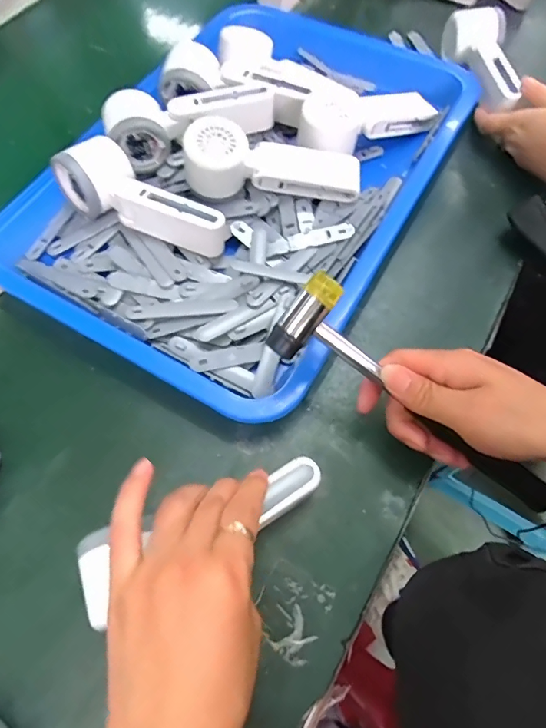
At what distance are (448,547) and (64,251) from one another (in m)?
0.962

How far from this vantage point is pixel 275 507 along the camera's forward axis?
29.1 centimetres

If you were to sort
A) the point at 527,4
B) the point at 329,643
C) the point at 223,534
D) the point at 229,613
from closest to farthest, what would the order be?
the point at 229,613 < the point at 223,534 < the point at 329,643 < the point at 527,4

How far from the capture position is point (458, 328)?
401mm

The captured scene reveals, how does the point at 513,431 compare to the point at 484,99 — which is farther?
the point at 484,99

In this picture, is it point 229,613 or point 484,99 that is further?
point 484,99

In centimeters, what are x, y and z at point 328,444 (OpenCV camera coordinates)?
(4.4, 6.3, 35.2)

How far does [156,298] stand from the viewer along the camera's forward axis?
39.3cm

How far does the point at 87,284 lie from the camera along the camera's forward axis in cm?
40.0

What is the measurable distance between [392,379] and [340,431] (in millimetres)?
77

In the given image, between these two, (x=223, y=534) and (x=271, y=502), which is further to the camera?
(x=271, y=502)

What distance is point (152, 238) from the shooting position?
0.416m

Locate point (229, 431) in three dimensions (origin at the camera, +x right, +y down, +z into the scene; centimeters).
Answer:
(-3.5, 5.4, 36.0)

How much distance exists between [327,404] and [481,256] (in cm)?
22.4

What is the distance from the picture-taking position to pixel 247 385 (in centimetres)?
36.4

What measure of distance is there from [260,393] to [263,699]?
0.678 ft

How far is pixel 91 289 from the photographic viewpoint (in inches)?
15.58

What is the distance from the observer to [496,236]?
447 millimetres

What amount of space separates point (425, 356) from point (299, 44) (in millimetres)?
470

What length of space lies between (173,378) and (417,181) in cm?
32.3

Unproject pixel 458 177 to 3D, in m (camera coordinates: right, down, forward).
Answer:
(0.196, -0.197, 0.474)

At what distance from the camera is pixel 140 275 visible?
39.8 centimetres

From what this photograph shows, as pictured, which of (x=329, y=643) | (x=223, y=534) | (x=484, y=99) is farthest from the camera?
(x=484, y=99)
